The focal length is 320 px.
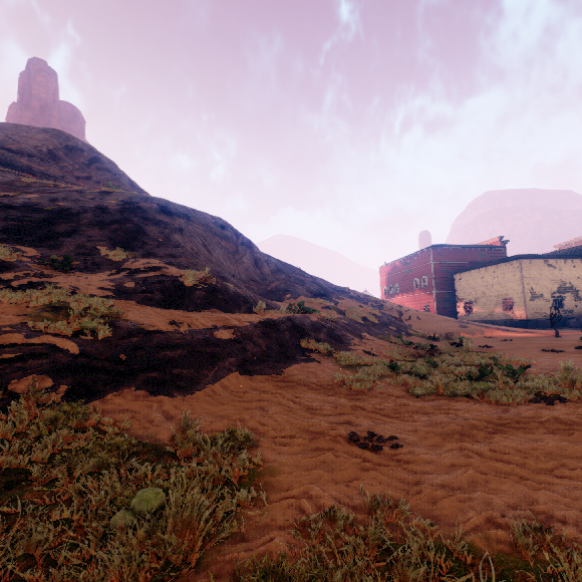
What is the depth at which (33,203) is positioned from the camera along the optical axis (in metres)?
13.9

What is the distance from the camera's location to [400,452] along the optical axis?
349cm

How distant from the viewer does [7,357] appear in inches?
185

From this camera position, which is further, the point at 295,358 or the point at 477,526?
the point at 295,358

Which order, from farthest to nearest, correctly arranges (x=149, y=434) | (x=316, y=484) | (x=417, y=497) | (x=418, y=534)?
(x=149, y=434)
(x=316, y=484)
(x=417, y=497)
(x=418, y=534)

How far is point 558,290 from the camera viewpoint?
32144mm

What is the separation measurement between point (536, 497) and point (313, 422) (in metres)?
2.54

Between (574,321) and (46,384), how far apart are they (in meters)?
40.4

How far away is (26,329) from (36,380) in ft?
4.31

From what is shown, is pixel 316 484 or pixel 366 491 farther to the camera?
pixel 316 484

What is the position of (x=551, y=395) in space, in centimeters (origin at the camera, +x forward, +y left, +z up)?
(552, -460, -186)

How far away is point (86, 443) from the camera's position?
141 inches

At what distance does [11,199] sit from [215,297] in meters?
10.4

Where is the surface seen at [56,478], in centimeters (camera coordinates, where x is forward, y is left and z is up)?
(298, 211, -170)

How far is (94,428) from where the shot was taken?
401 cm

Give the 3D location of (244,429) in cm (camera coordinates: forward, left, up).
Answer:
(413, 59, -178)

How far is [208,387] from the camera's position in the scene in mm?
5698

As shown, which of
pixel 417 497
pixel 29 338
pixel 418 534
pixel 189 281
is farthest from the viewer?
pixel 189 281

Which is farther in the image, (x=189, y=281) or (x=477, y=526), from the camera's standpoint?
(x=189, y=281)

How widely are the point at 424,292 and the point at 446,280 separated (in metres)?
3.21

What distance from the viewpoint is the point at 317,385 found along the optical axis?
671 cm

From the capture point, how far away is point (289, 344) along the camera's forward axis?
8977 mm

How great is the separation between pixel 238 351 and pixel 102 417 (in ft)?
11.1
